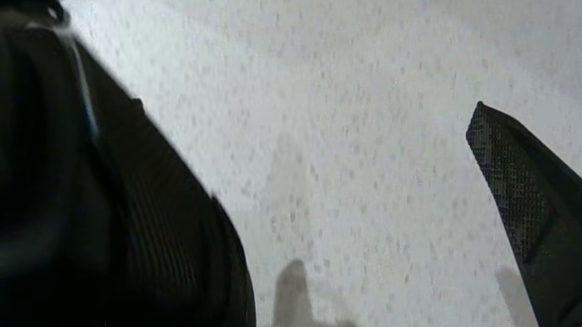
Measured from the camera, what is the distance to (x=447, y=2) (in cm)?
33.5

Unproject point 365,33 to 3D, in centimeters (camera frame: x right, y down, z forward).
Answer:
(5.3, -9.3, 31.3)

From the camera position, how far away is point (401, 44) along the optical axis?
0.310 meters

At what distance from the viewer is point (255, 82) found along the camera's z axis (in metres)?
0.281

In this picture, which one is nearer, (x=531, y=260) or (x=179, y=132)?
(x=531, y=260)

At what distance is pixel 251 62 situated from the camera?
0.287 m

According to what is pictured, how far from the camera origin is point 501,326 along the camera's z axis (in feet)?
0.723

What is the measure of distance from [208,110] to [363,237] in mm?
116

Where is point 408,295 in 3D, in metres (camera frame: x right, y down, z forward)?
(0.057, 0.064, 0.224)

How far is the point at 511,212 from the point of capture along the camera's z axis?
0.103 metres

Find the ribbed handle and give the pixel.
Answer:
(155, 226)

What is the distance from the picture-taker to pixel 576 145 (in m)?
0.278

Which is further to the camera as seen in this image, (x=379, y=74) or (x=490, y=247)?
(x=379, y=74)

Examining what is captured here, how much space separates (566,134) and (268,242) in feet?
0.656

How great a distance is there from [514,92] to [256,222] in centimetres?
19.3

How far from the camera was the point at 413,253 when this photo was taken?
235 millimetres

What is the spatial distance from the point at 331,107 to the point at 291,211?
7.6cm

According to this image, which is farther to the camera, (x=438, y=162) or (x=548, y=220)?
(x=438, y=162)
